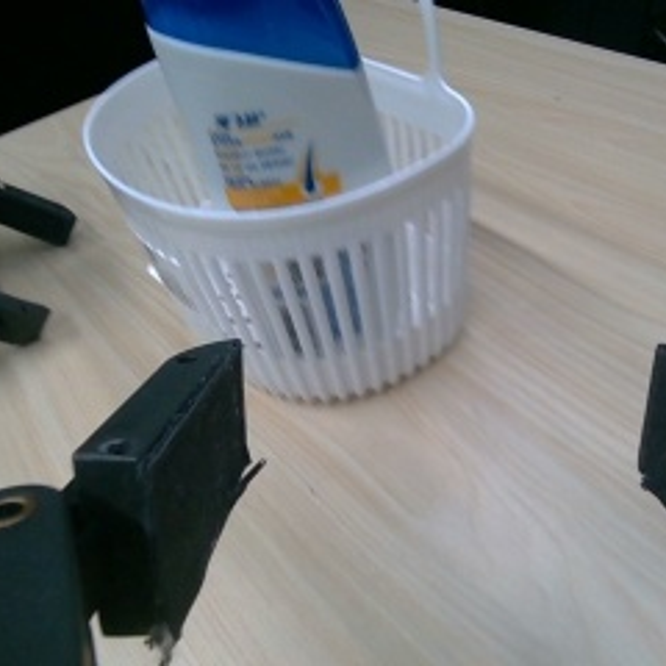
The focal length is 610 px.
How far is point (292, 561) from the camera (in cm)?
21.1
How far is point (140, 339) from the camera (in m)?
0.297
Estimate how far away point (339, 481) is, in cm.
23.1
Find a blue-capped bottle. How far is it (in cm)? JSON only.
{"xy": [256, 56], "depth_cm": 15.7}
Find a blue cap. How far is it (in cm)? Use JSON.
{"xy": [298, 31], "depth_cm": 15.7}
